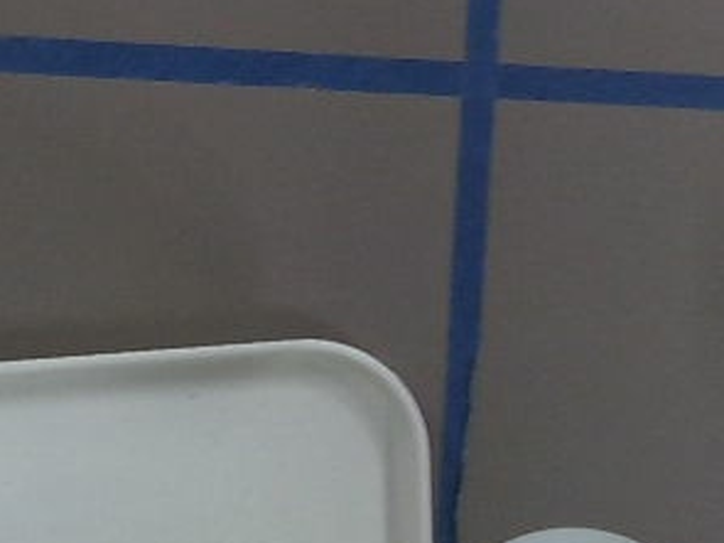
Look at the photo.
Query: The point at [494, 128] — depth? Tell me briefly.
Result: In camera coordinates, the point at [494, 128] has a depth of 32.9 cm.
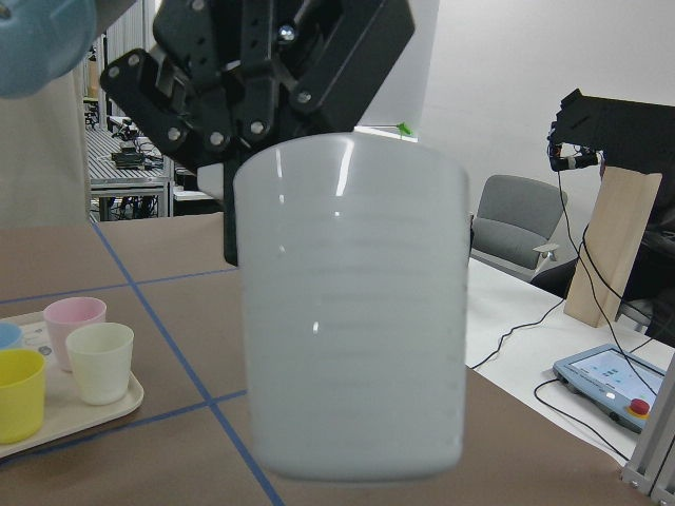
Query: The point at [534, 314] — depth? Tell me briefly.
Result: In camera coordinates, the point at [534, 314] has a depth of 126.5 cm.
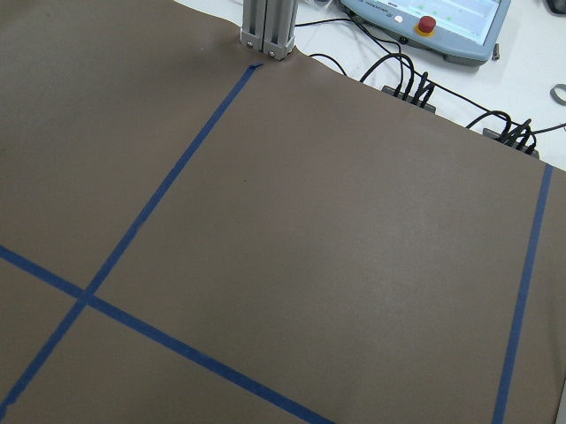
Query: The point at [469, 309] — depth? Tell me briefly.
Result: In camera coordinates, the point at [469, 309] has a depth of 42.1 cm.
